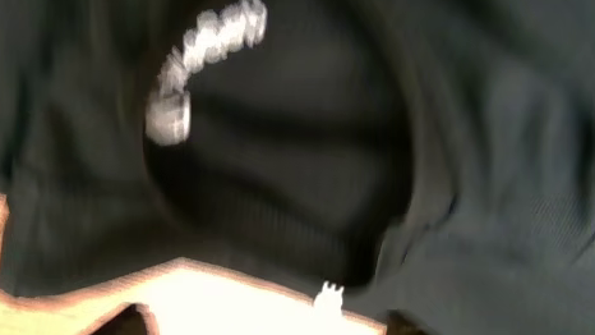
Ranking the point at (266, 87) and the tiny white tag at (331, 293) by depth, the farther comes out as the tiny white tag at (331, 293).
Out of the point at (164, 285) and the point at (543, 237), closest to the camera is the point at (543, 237).
The photo places the point at (40, 118) at a depth of 14.8 centimetres.
The nearer to the camera, of the point at (535, 12) and the point at (556, 333), is the point at (535, 12).
